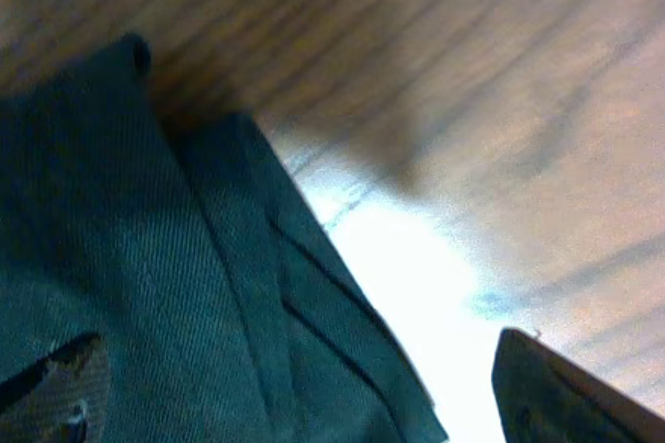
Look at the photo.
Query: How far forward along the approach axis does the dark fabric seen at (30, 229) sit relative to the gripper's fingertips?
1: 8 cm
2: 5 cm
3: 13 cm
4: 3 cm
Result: 4
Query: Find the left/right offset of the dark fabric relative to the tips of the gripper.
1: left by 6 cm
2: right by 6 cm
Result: 1
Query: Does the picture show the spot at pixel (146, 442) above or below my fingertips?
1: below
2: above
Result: 1
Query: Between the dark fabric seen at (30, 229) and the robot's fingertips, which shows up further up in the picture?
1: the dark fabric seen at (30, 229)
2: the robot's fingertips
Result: 1
